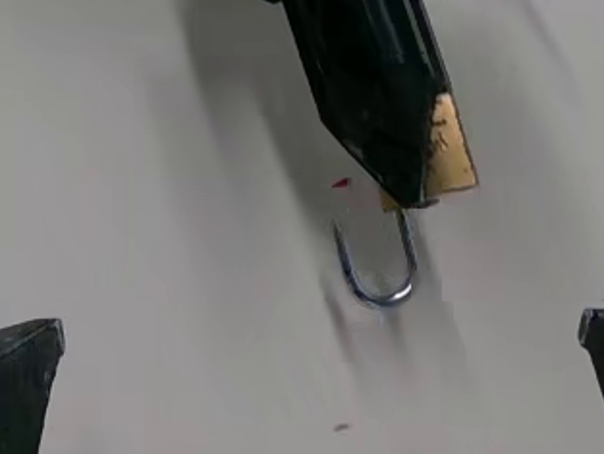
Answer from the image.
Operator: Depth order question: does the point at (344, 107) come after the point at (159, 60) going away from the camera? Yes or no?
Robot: No
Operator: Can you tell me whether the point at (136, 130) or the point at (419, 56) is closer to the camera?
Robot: point at (419, 56)
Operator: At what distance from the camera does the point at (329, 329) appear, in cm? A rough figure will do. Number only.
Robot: 21
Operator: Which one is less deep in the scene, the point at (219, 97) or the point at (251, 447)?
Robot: point at (251, 447)
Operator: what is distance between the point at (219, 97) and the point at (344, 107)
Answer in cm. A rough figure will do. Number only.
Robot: 7
